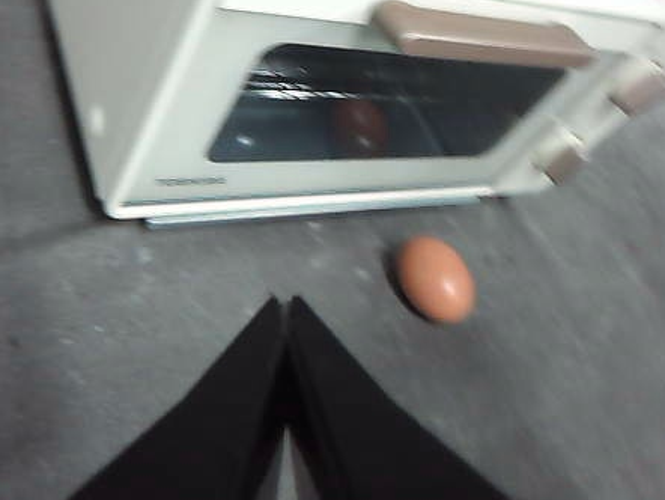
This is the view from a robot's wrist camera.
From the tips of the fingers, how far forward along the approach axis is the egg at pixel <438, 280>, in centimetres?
28.2 cm
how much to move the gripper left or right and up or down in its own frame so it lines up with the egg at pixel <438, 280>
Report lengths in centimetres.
Right 9.8 cm, then down 16.4 cm
